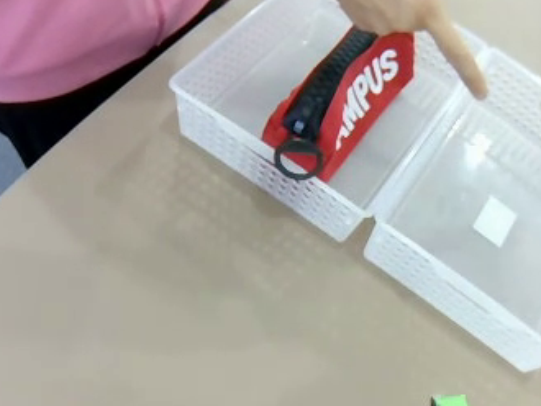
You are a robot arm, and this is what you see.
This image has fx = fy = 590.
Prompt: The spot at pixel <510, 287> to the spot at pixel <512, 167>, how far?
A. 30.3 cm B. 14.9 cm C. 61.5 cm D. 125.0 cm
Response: B. 14.9 cm

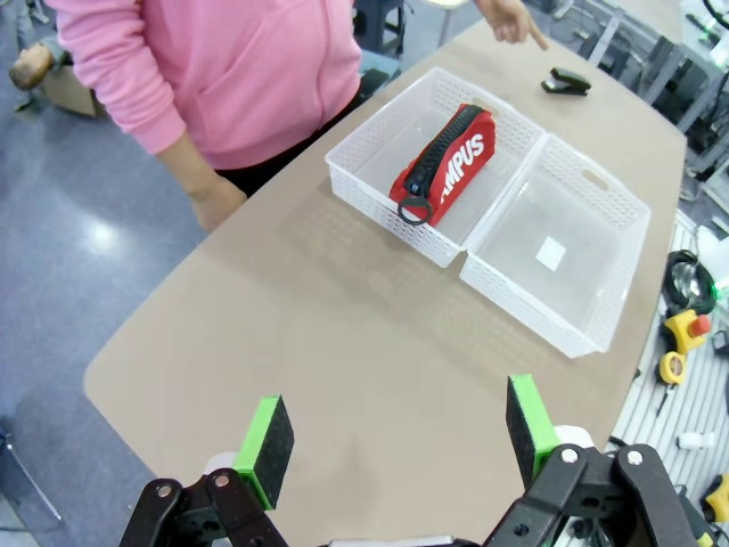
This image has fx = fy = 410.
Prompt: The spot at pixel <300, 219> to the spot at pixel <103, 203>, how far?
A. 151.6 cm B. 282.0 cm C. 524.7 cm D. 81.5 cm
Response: A. 151.6 cm

